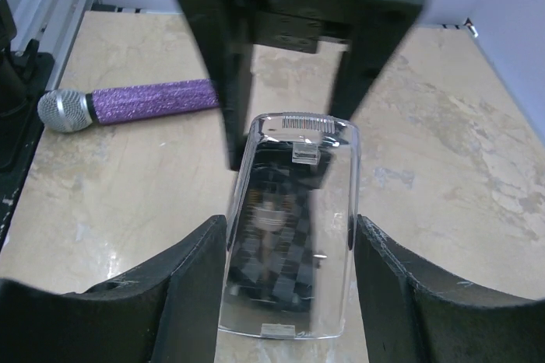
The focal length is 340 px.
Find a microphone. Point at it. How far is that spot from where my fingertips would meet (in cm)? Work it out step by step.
Where the fingertips would meet: pixel (289, 242), depth ≈ 14.8 cm
Microphone: pixel (70, 108), depth ≈ 38.5 cm
Ahead = object depth - fingertip depth = 38.5 - 14.8 = 23.7 cm
Right of the fingertips ≈ -25.5 cm
Down from the fingertips ≈ -11.1 cm
Straight-line distance = √(ahead² + right² + down²) = √(23.7² + (-25.5)² + (-11.1)²) = 36.5 cm
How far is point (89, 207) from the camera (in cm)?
36.6
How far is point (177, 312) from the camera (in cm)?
8.0
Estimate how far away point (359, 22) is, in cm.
13.0
